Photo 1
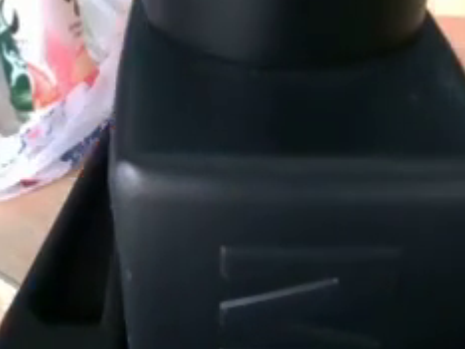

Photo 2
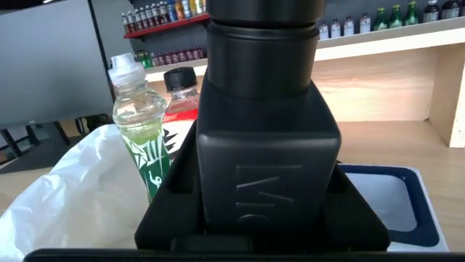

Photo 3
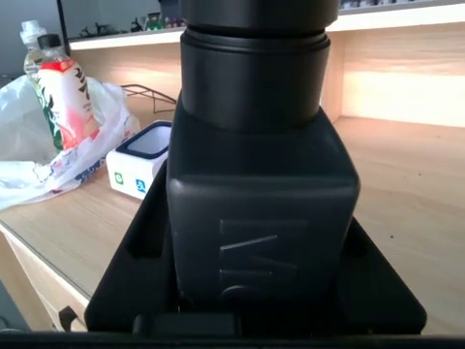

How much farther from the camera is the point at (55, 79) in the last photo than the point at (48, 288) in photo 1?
366 mm.

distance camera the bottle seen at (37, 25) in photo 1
Approx. 541 mm.

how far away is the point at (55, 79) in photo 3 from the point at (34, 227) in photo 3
Approx. 217 mm.

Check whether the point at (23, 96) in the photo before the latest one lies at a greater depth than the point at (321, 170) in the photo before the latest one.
Yes.

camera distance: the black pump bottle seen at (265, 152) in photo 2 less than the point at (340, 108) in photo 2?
Yes.

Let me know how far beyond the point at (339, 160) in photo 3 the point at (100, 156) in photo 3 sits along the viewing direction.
Approx. 432 mm.

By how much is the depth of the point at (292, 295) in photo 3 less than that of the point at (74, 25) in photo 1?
484 mm.

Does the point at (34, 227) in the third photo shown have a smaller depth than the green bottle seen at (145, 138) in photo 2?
No.

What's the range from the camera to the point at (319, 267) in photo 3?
Approx. 70 mm.

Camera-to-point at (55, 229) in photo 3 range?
Approx. 420 mm.

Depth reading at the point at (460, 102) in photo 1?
Approx. 65 mm.

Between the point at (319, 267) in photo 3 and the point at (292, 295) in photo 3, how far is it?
Approx. 11 mm.

